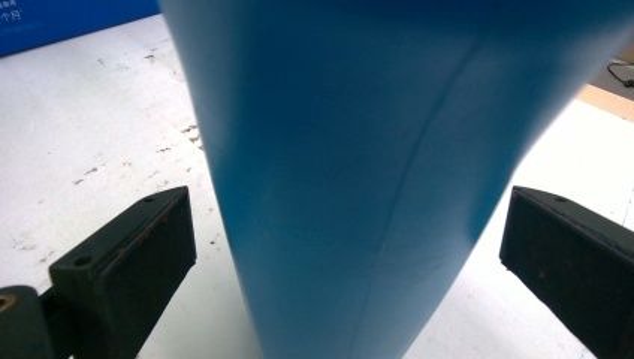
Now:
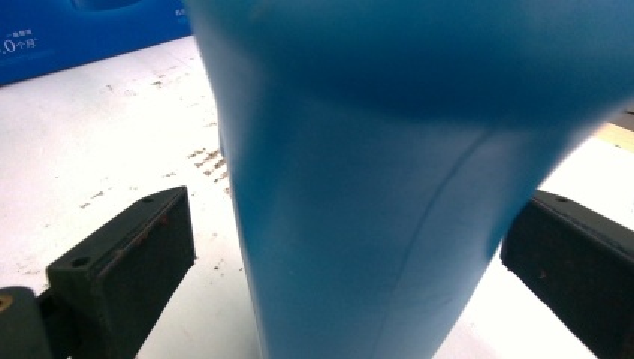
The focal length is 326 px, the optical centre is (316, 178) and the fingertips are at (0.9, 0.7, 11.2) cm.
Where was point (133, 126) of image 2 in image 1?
[126, 101]
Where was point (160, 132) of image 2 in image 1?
[154, 107]
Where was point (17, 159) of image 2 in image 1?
[8, 135]
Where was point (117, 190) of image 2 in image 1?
[111, 166]
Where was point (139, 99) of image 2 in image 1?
[131, 73]
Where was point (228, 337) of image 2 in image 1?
[224, 309]
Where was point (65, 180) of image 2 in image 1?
[57, 156]
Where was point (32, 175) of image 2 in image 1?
[24, 152]
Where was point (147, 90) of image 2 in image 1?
[139, 64]
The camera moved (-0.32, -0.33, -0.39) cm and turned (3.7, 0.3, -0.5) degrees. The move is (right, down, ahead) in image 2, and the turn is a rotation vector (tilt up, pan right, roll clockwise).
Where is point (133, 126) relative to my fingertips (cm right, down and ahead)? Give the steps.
In image 1: (126, 101)
Lens distortion: small
With the camera's turn undone = (126, 101) rotated by (-3.7, -0.3, 0.5) degrees = (127, 121)
Shift in x = 127 - 133 = -6 px, too small to triangulate
Depth ≈ 26.2 cm
Right of the camera ≈ -14.8 cm
Down from the camera ≈ -4.3 cm
Offset = (right, down, depth) - fingertips = (-14.8, -4.3, 26.2) - (0.9, 0.7, 11.2) = (-15.7, -5.0, 15.0) cm
Between the fingers? no
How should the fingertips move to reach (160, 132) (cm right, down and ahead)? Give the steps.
In image 1: (154, 107)
Lens distortion: small
With the camera's turn undone = (154, 107) rotated by (-3.7, -0.3, 0.5) degrees = (154, 127)
Shift in x = 154 - 160 = -6 px, too small to triangulate
Depth ≈ 25.9 cm
Right of the camera = (x - centre x) × depth / focal length = (160 - 316) × 25.9 / 326 = -12.4 cm
Down from the camera = (y - centre y) × depth / focal length = (132 - 178) × 25.9 / 326 = -3.7 cm
Offset = (right, down, depth) - fingertips = (-12.4, -3.7, 25.9) - (0.9, 0.7, 11.2) = (-13.3, -4.4, 14.7) cm
Between the fingers? no
